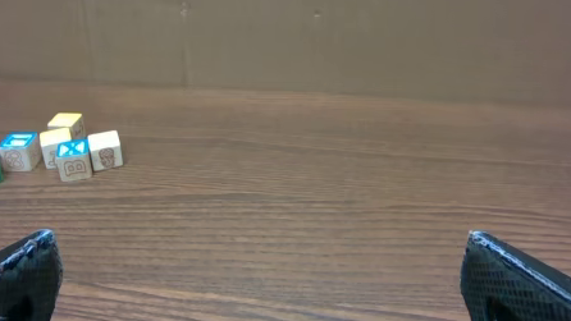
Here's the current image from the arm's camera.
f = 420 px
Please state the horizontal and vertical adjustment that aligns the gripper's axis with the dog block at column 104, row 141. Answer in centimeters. 16.6 left and 15.0 down
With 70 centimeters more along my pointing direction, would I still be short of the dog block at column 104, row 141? Nope
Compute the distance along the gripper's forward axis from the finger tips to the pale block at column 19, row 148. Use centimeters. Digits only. 29.3
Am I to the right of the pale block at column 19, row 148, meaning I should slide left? Yep
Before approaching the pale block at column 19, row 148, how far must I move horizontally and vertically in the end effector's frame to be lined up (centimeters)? 24.9 left and 15.0 down
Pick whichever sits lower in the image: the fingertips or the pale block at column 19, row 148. The fingertips
